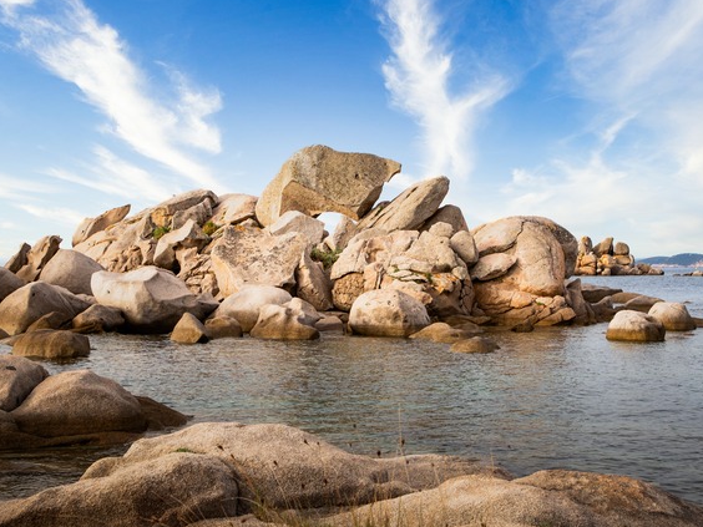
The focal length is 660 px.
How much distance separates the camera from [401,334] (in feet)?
92.3

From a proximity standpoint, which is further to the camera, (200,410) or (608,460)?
(200,410)

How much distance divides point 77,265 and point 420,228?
821 inches

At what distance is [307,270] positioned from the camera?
35.5 m

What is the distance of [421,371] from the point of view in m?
18.6

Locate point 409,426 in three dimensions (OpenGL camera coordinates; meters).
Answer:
(1.10, -3.09, -12.44)

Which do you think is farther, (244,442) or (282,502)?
(244,442)

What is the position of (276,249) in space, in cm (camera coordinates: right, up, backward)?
(-417, 76, -3635)

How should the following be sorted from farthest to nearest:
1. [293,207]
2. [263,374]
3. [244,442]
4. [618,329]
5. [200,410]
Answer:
1. [293,207]
2. [618,329]
3. [263,374]
4. [200,410]
5. [244,442]

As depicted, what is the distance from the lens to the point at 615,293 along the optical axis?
5290 centimetres

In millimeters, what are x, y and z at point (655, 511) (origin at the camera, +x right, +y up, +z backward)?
(2938, -2401, -6378)

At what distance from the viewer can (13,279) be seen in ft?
95.3

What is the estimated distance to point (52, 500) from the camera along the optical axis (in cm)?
591

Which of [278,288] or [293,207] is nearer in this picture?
[278,288]

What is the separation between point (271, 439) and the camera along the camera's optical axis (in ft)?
26.2

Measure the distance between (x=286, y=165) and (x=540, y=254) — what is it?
70.3ft

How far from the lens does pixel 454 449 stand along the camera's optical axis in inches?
429

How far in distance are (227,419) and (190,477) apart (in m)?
6.99

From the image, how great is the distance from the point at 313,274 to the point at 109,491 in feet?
97.2

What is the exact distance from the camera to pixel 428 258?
3381 cm

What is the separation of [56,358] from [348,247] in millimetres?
19194

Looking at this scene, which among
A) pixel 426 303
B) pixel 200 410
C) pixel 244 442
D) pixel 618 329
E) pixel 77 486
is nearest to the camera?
pixel 77 486

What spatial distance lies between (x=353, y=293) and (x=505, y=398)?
20.0 metres
